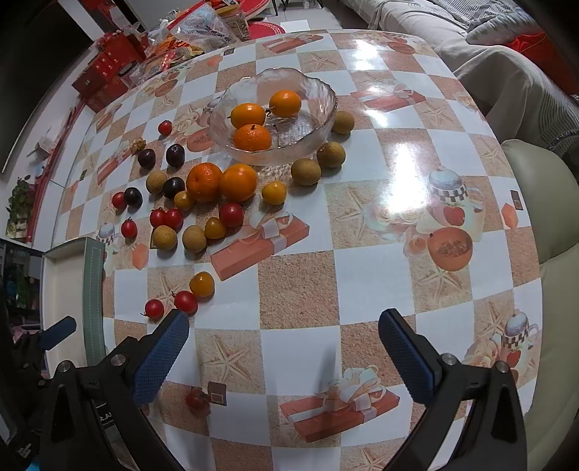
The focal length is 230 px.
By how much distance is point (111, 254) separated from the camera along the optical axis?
231 mm

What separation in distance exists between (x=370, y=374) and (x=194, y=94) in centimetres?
42.8

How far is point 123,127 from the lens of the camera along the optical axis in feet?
1.018

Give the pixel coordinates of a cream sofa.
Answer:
(509, 81)

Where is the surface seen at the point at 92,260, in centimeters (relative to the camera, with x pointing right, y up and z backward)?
(-25.5, -2.9, -20.9)

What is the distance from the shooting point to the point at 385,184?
0.648 feet

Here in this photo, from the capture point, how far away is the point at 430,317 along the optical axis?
158 mm

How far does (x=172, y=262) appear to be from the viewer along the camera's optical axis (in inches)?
8.29

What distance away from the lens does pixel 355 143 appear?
0.704ft

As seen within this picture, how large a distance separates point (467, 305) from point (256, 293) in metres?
0.197

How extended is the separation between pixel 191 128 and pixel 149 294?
0.220m

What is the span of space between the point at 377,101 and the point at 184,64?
0.375 metres

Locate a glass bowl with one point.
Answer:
(318, 117)

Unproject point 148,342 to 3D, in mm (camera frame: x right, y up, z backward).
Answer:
(-57, -42, -71)

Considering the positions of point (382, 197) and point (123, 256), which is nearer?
point (382, 197)

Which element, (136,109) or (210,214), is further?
(136,109)

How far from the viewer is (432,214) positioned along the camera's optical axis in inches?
7.17

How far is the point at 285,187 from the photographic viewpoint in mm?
212

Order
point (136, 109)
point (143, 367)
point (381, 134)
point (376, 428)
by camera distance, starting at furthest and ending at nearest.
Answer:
point (136, 109) > point (381, 134) > point (376, 428) > point (143, 367)
